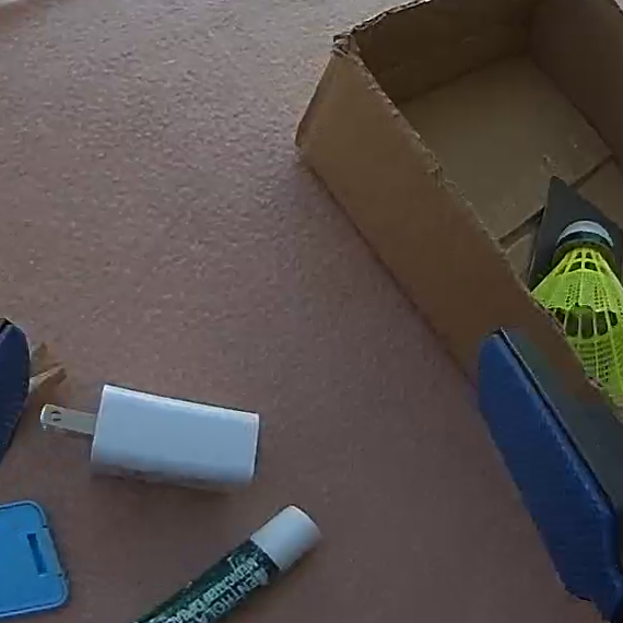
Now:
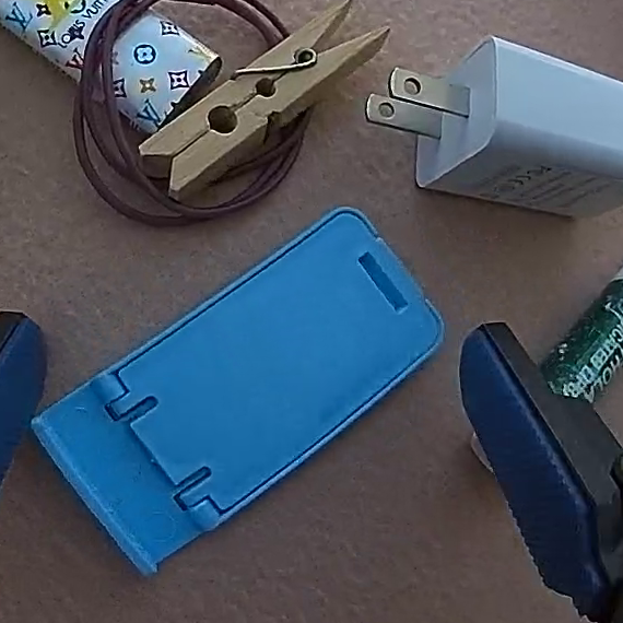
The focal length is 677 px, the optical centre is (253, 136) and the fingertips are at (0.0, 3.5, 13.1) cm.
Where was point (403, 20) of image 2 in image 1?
[97, 349]
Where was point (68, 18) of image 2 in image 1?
out of view
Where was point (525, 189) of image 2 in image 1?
[155, 480]
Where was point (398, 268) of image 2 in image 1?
[48, 545]
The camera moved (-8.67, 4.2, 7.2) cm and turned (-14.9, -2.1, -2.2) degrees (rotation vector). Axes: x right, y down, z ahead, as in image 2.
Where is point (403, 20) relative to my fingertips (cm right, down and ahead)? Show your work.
In image 1: (97, 349)
Lens distortion: large, but it mostly cancels out here
Corrected for the turn = (97, 349) rotated by (14.9, 2.1, 2.2) degrees = (125, 160)
Disparity in x = 125 - 403 = -278 px
Pixels from centre = 125 - 253 = -128 px
Depth = (focal length * move right - pixels from centre * move ahead) / disparity = (677 * (-8.67) - (-128) * 7.2) / (-278) = (-5869.59 - (-921.6)) / (-278) = -4947.99 / (-278) = 17.8 cm
Right of the camera ≈ 4.1 cm
Down from the camera ≈ -3.2 cm
Offset = (right, down, depth) - fingertips = (4.1, -3.2, 17.8) - (0.0, 3.5, 13.1) = (4.1, -6.7, 4.7) cm
Would the fingertips close on that exact spot? no
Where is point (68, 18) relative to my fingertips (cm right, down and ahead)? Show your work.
In image 1: out of view, so can't triangulate
Depth ≈ 14.1 cm
Right of the camera ≈ -4.0 cm
Down from the camera ≈ -2.6 cm
Offset = (right, down, depth) - fingertips = (-4.0, -2.6, 14.1) - (0.0, 3.5, 13.1) = (-4.0, -6.1, 1.0) cm
Would the fingertips close on that exact spot? no
